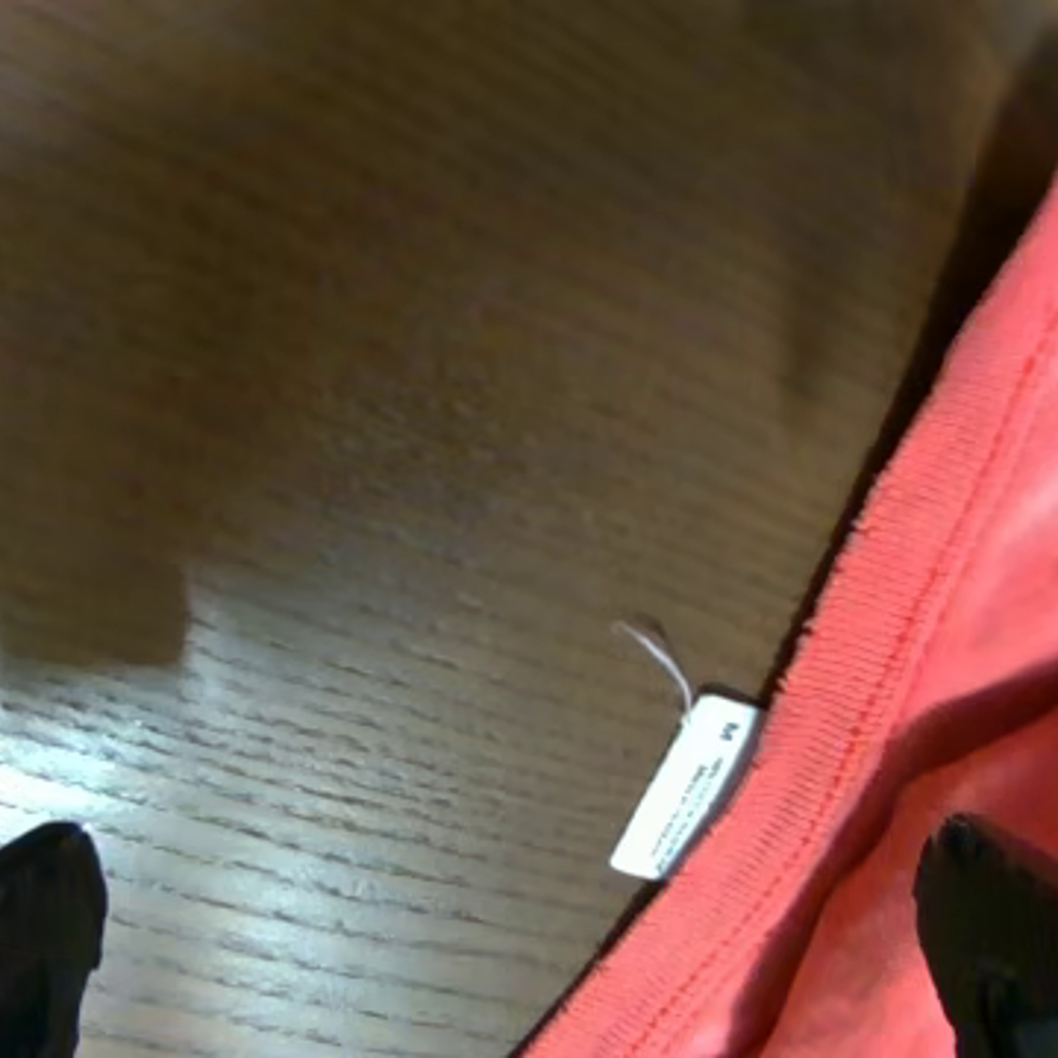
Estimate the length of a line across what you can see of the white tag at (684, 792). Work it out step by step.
Physical span: about 3.2 cm
Opposite edges: (639, 878), (734, 702)
Span in the image = sqrt((734 - 639)^2 + (878 - 702)^2) = 200 px
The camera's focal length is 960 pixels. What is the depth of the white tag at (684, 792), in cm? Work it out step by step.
Distance = focal length * physical span / span in the image = 960 * 3.2 / 200 = 15.4 cm
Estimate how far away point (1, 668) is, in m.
0.117
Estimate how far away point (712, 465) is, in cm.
13.1
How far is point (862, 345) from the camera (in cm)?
13.0
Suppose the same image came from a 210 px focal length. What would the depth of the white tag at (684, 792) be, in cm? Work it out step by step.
Distance = focal length * physical span / span in the image = 210 * 3.2 / 200 = 3.4 cm
